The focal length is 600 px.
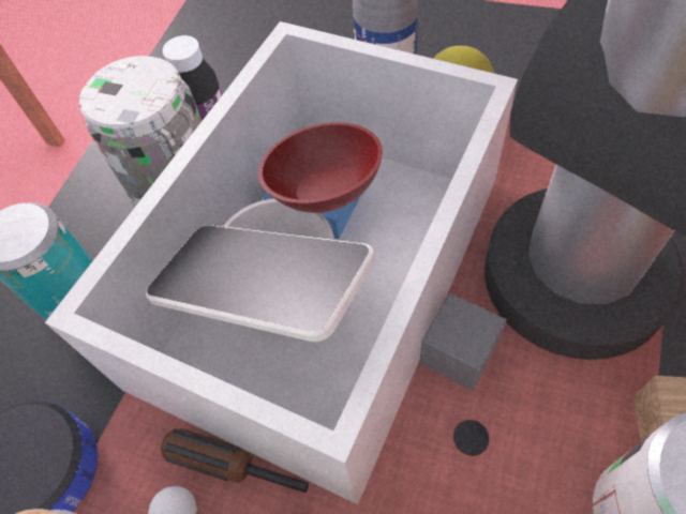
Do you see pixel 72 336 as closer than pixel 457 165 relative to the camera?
Yes

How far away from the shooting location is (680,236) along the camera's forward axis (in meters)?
0.496

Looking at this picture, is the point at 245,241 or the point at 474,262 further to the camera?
the point at 474,262

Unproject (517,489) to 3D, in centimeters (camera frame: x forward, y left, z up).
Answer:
(40.1, -11.7, -15.7)

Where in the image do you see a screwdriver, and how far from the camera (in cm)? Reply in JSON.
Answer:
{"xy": [219, 459], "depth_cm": 40.5}

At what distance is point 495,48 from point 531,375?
365mm

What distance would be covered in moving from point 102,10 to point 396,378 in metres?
2.342

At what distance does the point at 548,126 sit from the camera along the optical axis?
1.038ft

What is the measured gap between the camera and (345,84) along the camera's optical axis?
1.650ft

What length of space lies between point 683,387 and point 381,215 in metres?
0.263

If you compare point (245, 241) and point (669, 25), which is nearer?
point (669, 25)

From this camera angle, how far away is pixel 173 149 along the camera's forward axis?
0.473 meters

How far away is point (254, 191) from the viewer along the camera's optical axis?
0.527 m

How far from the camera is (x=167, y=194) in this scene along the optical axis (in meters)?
0.410

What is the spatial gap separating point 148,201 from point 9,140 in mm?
1822

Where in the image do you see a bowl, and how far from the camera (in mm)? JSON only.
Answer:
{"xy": [322, 166], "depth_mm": 454}

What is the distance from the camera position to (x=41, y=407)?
42.1 cm

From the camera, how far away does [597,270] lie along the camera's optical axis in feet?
1.288

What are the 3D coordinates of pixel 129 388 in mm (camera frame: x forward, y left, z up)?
(433, 155, -95)

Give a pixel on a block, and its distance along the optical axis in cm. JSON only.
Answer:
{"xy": [461, 341], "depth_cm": 41.4}

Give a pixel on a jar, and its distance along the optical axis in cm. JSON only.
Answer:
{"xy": [138, 119], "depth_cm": 44.4}
